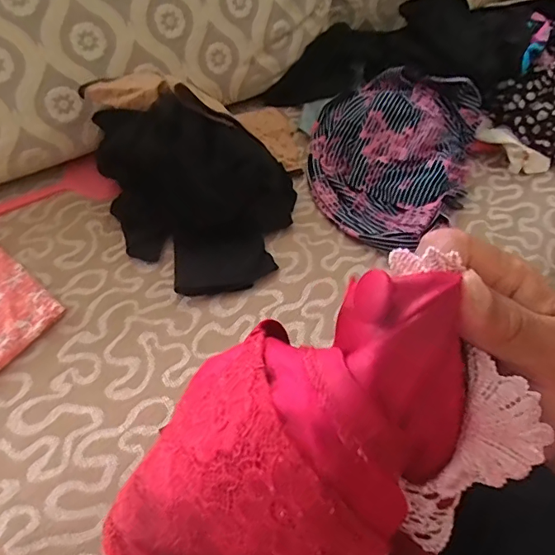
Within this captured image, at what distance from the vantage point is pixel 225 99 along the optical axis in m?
0.774

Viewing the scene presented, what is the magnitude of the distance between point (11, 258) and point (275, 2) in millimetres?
537

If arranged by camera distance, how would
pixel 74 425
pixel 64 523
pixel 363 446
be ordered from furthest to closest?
1. pixel 74 425
2. pixel 64 523
3. pixel 363 446

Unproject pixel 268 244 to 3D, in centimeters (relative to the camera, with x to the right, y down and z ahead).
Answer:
(-1.1, -4.4, 63.1)

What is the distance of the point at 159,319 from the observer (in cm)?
56.2

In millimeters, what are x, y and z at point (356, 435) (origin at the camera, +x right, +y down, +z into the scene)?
(25, 50, 152)

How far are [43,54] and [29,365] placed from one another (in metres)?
0.393

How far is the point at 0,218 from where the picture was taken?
0.640 meters

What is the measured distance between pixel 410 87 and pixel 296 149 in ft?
0.655

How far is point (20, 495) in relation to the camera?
0.438 metres

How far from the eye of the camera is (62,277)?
58.9 centimetres

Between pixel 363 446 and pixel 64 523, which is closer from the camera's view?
pixel 363 446

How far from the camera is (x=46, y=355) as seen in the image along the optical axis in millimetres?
526

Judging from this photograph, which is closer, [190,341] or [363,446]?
[363,446]

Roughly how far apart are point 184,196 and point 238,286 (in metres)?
0.132

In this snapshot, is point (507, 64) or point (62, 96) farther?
point (507, 64)

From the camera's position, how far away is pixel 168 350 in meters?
0.535

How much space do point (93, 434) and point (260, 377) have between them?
0.364 meters

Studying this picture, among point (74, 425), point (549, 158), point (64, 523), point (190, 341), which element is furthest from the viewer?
point (549, 158)

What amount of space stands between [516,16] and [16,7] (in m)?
0.744

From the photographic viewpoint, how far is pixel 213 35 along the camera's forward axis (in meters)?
0.721

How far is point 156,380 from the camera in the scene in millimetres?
513

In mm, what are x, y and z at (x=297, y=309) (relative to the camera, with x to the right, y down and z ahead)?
(24, 37, 568)
